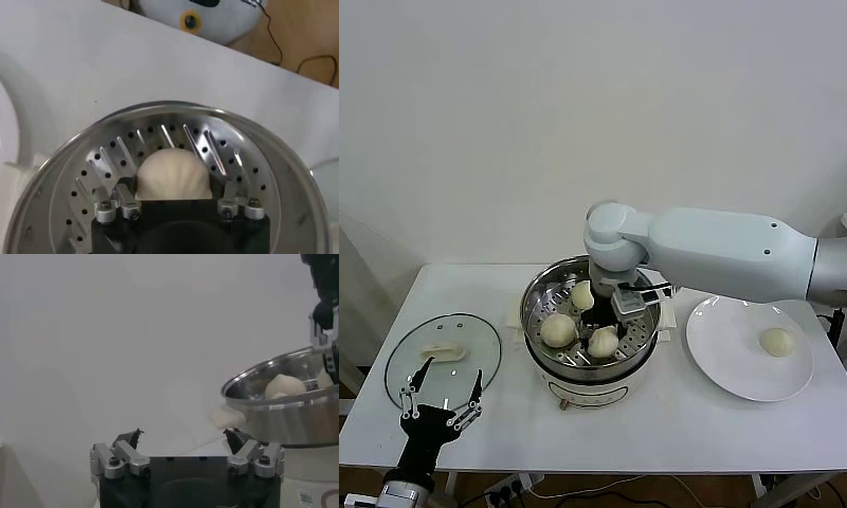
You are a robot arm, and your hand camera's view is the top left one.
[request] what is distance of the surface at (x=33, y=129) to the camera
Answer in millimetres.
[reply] 392
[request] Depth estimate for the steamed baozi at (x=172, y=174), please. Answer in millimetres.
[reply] 228
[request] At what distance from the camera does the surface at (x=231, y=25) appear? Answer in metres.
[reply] 0.895
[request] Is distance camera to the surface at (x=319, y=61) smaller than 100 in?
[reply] Yes
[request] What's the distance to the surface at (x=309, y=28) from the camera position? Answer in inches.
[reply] 44.4
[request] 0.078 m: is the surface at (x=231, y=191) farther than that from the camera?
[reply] Yes
